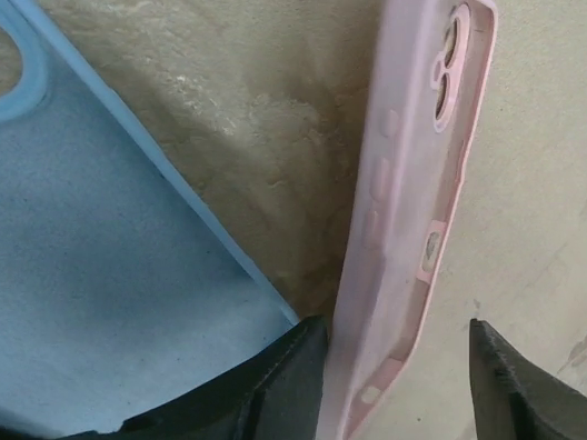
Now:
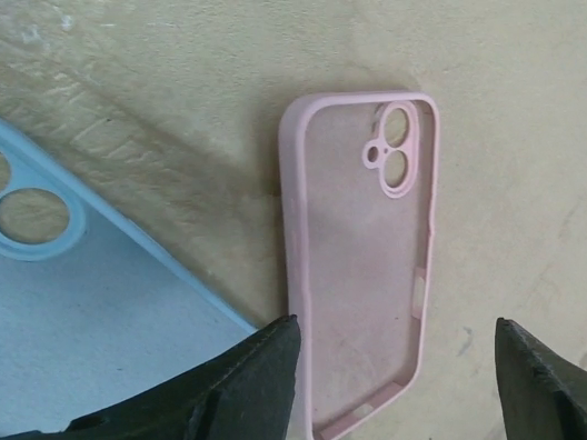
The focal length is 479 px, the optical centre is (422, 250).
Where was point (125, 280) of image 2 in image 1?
[94, 177]
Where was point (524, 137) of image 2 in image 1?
[571, 92]
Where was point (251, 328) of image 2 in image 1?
[249, 266]
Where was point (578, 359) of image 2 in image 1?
[570, 349]
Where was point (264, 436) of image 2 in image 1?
on the gripper
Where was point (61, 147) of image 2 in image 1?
out of view
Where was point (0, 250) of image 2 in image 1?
out of view
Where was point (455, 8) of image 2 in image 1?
out of view
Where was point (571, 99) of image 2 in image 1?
out of view
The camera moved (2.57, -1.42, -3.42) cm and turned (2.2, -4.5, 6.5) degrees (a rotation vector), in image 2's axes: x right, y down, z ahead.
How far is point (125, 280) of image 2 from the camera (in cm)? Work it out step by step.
Match in image 1: (94, 177)
Lens distortion: small
With the camera's turn undone = (94, 177) rotated by (-2.2, 4.5, -6.5) degrees = (143, 232)
Disparity in y = 232 - 280 = -48 px
Pixels from centre = 232 - 250 = -18 px
Depth = (focal length × move down - pixels from centre × move ahead) / disparity = (479 × (-1.42) - (-18) × (-3.42)) / (-48) = (-680.18 - 61.56) / (-48) = -741.74 / (-48) = 15.5 cm
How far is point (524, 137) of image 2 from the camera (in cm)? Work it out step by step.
Match in image 1: (571, 92)
Lens distortion: small
With the camera's turn undone = (571, 92) rotated by (-2.2, 4.5, -6.5) degrees = (593, 90)
Disparity in x = 593 - 524 = 69 px
Pixels from centre = 593 - 422 = 171 px
Depth = (focal length × move right - pixels from centre × move ahead) / disparity = (479 × 2.57 - 171 × (-3.42)) / 69 = (1231.03 - (-584.82)) / 69 = 1815.85 / 69 = 26.3 cm
